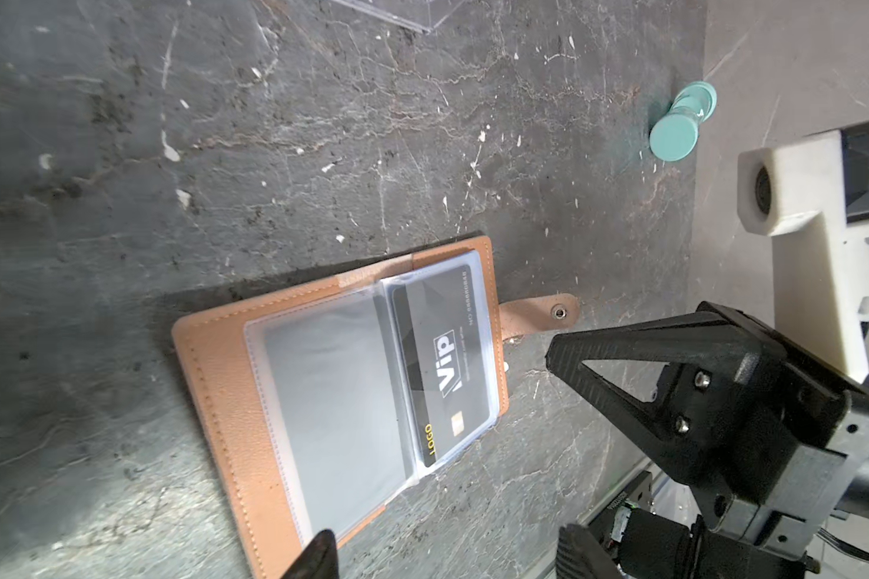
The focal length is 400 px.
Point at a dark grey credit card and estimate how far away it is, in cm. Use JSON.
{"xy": [435, 303], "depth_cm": 19.2}
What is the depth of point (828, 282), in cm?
14.7
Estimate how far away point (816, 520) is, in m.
0.141
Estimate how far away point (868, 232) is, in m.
0.138
